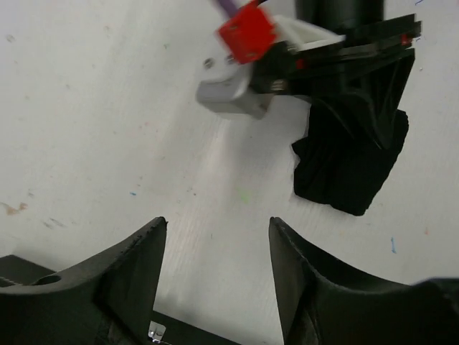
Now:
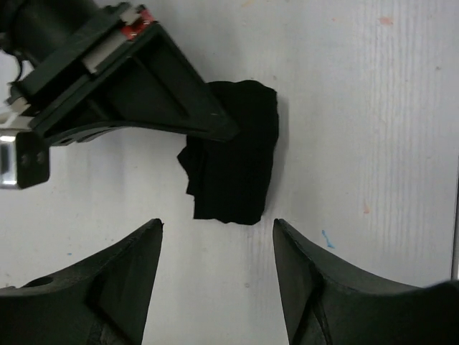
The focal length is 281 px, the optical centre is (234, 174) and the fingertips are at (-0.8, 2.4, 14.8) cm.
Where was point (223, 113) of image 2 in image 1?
[392, 128]
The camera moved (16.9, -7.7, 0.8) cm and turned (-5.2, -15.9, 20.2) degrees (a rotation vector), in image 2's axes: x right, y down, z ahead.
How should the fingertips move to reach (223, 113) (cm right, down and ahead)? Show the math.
Same point in image 1: (392, 128)
Lens distortion: small
Without the rotation = (392, 128) rotated by (5.2, 15.9, -20.2) degrees = (483, 6)
Parallax in x = 483 − 223 = 260 px
Pixels from centre = 483 − 234 = 249 px
Depth = (focal length × move right − pixels from centre × move ahead) / parallax = (281 × 16.9 − 249 × 0.8) / 260 = (4748.9 − 199.2) / 260 = 4549.7 / 260 = 17.5 cm
Right of the camera = (x − centre x) × depth / focal length = (223 − 234) × 17.5 / 281 = -0.7 cm
Down from the camera = (y − centre y) × depth / focal length = (113 − 174) × 17.5 / 281 = -3.8 cm
From the fingertips = (right, down, depth) − fingertips = (-0.7, -3.8, 17.5) − (-0.8, 2.4, 14.8) = (0.1, -6.2, 2.7) cm
If I closed now, would that point be between the fingertips? no
